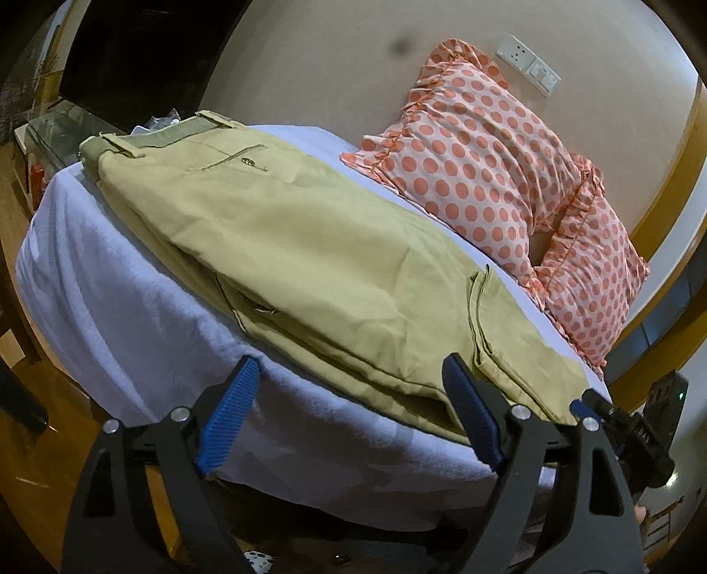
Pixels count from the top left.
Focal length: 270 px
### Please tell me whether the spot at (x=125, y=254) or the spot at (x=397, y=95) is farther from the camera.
the spot at (x=397, y=95)

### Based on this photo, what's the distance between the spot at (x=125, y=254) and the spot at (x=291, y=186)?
4.9 in

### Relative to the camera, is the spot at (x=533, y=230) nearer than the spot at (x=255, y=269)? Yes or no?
no

